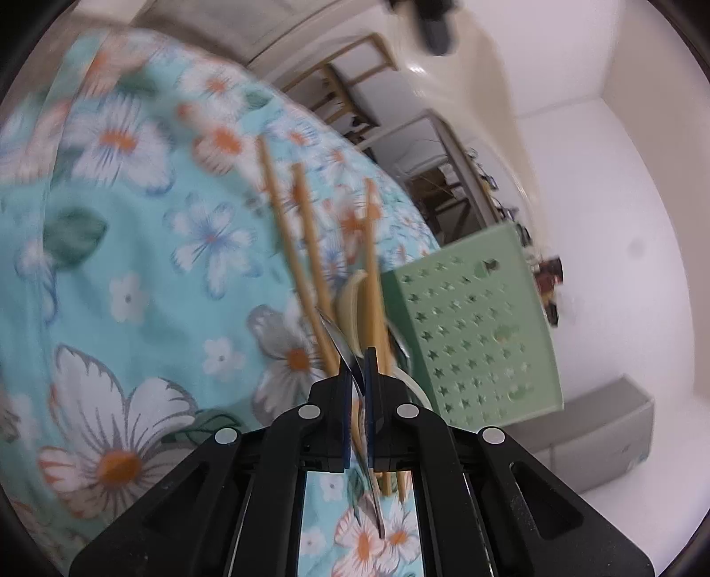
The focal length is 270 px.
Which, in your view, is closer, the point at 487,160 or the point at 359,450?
the point at 359,450

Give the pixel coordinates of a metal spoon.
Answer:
(342, 341)

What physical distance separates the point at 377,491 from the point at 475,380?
0.513 ft

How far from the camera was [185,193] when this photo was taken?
0.085m

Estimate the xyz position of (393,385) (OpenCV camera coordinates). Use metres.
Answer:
(0.011, 0.033, 0.093)

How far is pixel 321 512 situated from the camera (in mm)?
83

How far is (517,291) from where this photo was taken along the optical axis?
220mm

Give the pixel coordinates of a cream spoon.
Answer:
[349,307]

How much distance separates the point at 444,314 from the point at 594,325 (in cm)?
229.0

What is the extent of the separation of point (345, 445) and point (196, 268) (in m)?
0.075

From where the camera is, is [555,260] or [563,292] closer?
[555,260]

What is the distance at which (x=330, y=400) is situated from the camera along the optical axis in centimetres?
8.4

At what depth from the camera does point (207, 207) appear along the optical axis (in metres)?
0.094

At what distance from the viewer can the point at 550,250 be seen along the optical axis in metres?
1.805

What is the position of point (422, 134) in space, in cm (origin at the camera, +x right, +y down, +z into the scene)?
(47.2, -124.0, 185.7)

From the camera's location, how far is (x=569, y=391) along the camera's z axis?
169.4 cm

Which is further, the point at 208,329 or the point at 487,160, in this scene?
the point at 487,160

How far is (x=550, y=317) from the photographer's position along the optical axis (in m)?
1.690

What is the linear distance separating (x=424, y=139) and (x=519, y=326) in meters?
2.132
